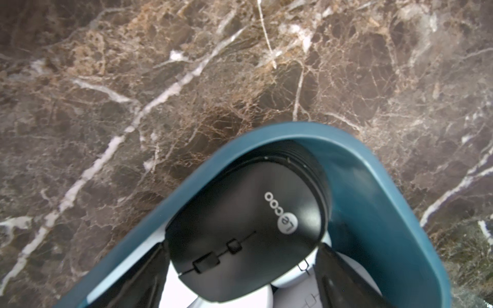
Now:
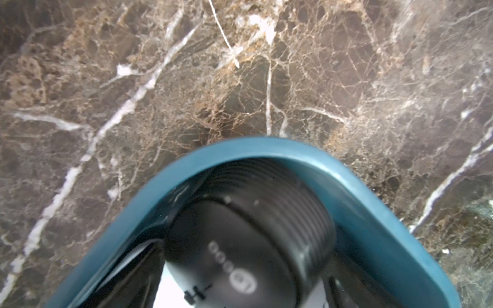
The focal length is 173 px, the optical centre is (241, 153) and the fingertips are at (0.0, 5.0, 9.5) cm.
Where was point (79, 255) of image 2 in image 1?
[108, 219]
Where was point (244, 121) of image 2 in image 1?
[273, 117]
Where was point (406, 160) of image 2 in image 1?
[409, 173]
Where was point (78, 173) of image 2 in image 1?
[121, 142]
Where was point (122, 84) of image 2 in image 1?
[172, 68]
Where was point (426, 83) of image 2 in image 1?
[435, 106]
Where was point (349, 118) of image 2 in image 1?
[364, 128]
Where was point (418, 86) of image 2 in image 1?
[428, 108]
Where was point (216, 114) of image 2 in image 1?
[250, 107]
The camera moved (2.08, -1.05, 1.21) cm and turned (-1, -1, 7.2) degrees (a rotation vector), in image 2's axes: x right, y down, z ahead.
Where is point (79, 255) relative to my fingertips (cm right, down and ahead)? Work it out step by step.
In image 1: (108, 219)
Lens distortion: small
Without the rotation = (108, 219) rotated by (1, 1, -7.2) degrees = (123, 230)
Shift in x = 123 - 79 = 44 px
Pixels from centre = 123 - 241 = -118 px
Depth = (focal length * move right - pixels from centre * move ahead) / shift = (173 * 2.08 - (-118) * 1.21) / 44 = (359.84 - (-142.78)) / 44 = 502.62 / 44 = 11.4 cm
Right of the camera ~ -10.7 cm
Down from the camera ~ 6.3 cm
From the fingertips = (right, down, depth) - fingertips = (-10.7, 6.3, 11.4) - (0.0, 5.0, 9.5) = (-10.7, 1.3, 1.9) cm
Between the fingers? no
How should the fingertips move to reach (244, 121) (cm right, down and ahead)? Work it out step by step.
In image 1: (273, 117)
Lens distortion: small
Without the rotation = (273, 117) rotated by (1, 1, -7.2) degrees = (271, 110)
Shift in x = 271 - 244 = 27 px
Pixels from centre = 271 - 241 = 30 px
Depth = (focal length * move right - pixels from centre * move ahead) / shift = (173 * 2.08 - 30 * 1.21) / 27 = (359.84 - 36.3) / 27 = 323.54 / 27 = 12.0 cm
Right of the camera = (x - centre x) * depth / focal length = (244 - 241) * 12.0 / 173 = 0.2 cm
Down from the camera = (y - centre y) * depth / focal length = (121 - 153) * 12.0 / 173 = -2.2 cm
From the fingertips = (right, down, depth) - fingertips = (0.2, -2.2, 12.0) - (0.0, 5.0, 9.5) = (0.2, -7.2, 2.5) cm
Between the fingers? no
